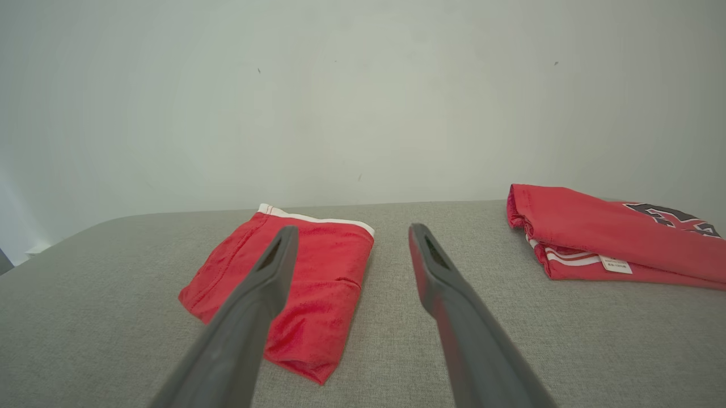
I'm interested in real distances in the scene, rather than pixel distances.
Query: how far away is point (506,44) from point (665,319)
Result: 487 millimeters.
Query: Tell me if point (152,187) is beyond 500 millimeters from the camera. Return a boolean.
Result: True
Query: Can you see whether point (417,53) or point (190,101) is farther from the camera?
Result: Point (190,101).
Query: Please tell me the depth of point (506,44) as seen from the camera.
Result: 486 millimeters.
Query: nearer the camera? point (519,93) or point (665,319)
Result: Point (665,319).
